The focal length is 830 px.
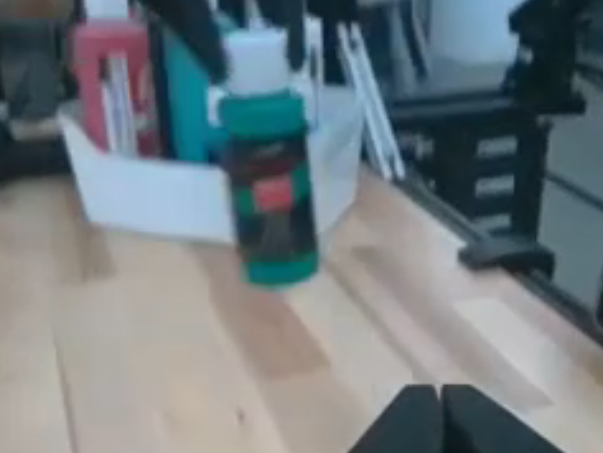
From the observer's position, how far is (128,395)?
0.416 metres

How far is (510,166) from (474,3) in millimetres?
3417

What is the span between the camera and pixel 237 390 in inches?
16.30

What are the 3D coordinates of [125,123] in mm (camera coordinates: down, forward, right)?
(-69, 581, -118)

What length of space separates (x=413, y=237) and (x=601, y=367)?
0.642 feet

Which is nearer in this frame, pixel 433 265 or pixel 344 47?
pixel 433 265

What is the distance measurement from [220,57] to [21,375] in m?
0.216

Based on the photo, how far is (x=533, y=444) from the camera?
3.24 inches

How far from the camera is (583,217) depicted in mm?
2805

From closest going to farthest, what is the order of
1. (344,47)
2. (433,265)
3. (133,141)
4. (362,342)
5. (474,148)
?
(362,342) → (433,265) → (133,141) → (344,47) → (474,148)

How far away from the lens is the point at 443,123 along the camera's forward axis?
2.693 ft

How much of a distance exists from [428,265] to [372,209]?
10.4 cm

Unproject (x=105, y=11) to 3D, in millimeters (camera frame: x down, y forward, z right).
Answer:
(-141, 569, -128)

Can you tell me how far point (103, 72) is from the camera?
0.569 meters

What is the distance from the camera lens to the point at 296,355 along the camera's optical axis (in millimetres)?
443

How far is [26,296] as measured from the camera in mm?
521

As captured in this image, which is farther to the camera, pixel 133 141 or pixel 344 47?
pixel 344 47

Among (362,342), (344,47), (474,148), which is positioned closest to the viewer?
(362,342)

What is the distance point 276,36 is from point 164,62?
26.8 cm

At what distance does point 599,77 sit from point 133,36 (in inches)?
21.38

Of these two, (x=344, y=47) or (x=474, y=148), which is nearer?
(x=344, y=47)

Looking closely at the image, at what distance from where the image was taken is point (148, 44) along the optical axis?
0.575 metres

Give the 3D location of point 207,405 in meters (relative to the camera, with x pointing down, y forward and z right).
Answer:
(0.088, 0.403, -0.045)
